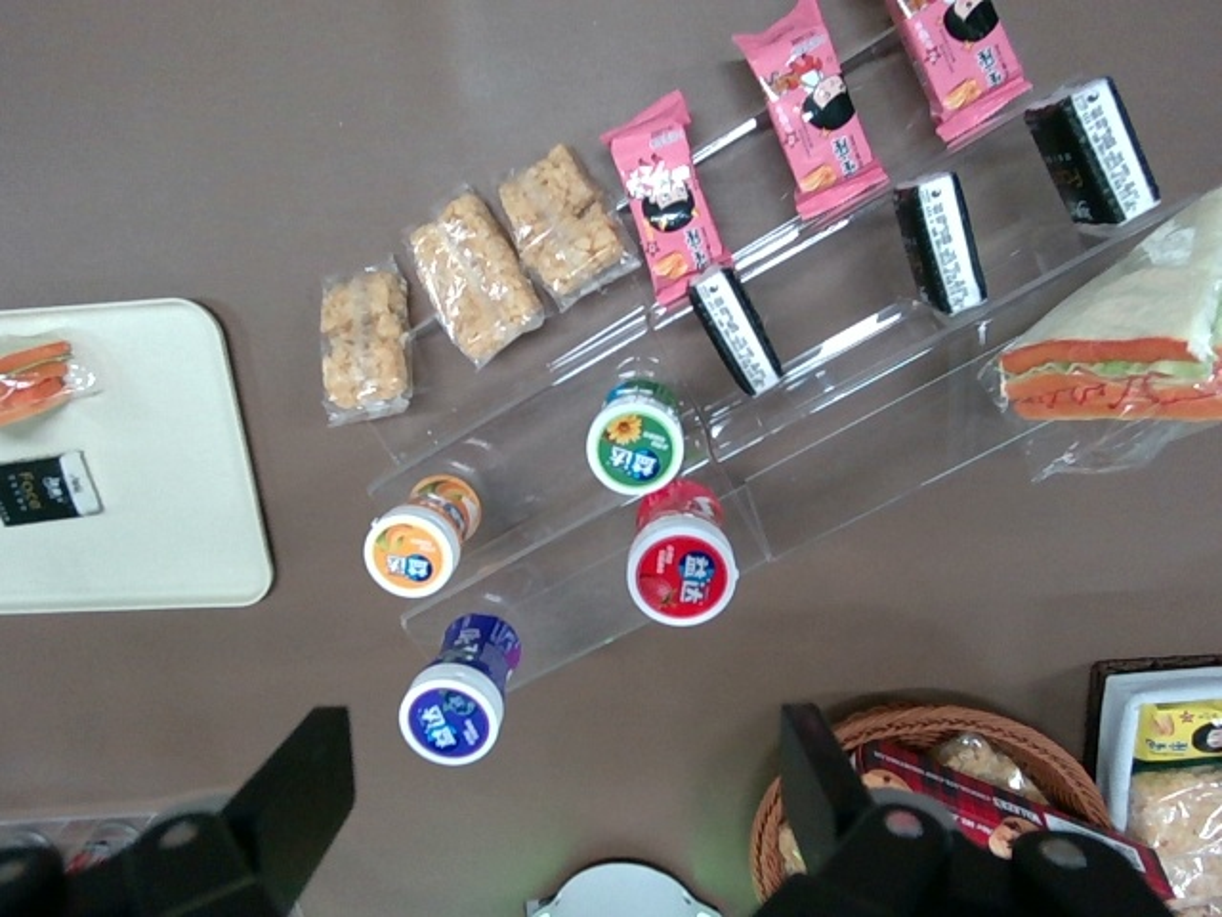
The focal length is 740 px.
Query: Does a 10 centimetres opening suffice to grasp the green gum at 634,446 across its width?
Result: yes
